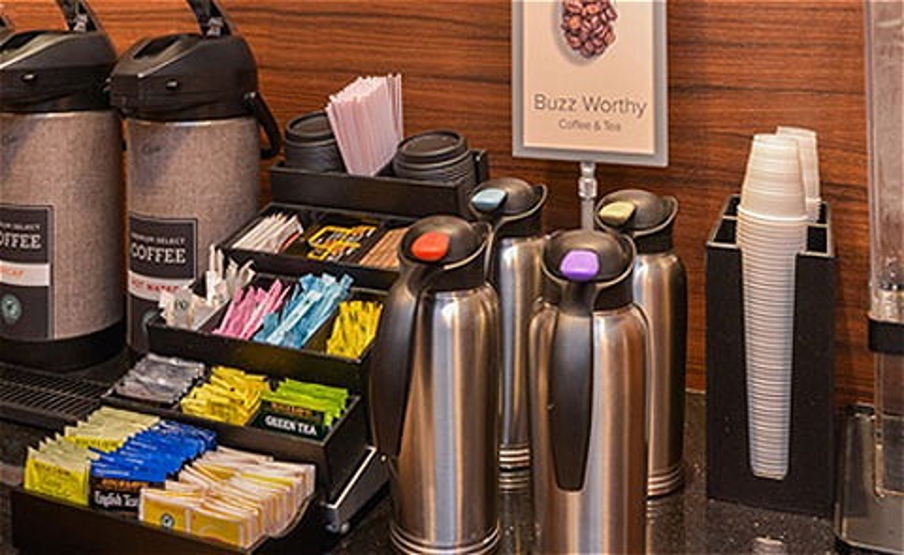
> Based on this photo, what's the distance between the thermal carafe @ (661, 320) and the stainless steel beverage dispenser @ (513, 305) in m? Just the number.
0.15
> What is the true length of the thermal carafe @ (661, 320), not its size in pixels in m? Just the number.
0.27
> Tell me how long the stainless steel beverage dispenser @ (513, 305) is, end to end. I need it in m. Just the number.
0.29
